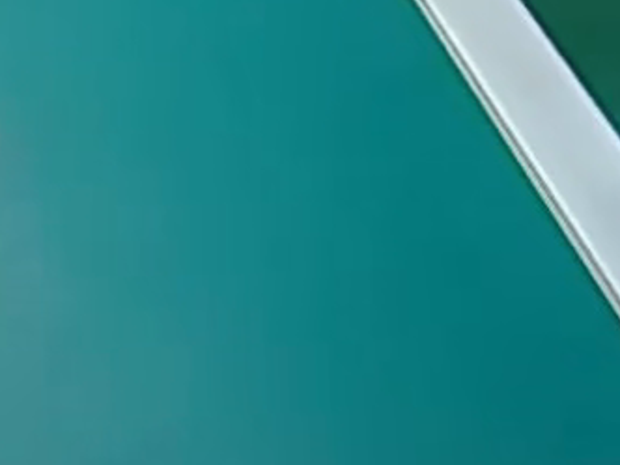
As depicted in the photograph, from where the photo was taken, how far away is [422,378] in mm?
536

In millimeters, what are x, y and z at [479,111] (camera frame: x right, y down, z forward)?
(70, -50, 568)

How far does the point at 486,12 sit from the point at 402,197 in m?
0.098

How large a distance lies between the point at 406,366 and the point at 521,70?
0.139 meters

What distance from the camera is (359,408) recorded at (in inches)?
21.44

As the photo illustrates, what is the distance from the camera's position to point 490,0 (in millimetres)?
614

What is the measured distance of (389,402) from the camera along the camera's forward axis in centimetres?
53.8

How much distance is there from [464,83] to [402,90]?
0.098ft

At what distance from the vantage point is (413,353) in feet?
1.779

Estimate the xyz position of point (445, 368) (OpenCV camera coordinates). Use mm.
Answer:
(53, 53, 533)

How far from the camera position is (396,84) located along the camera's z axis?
59.8cm

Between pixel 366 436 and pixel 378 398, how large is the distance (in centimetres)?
1.6

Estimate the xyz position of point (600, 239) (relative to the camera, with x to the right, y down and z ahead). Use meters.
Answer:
(0.109, 0.003, 0.513)

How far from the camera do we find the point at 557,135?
55.3 cm

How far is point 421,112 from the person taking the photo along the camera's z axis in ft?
1.922

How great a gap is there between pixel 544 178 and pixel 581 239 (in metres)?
0.036

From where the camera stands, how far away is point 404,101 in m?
0.592
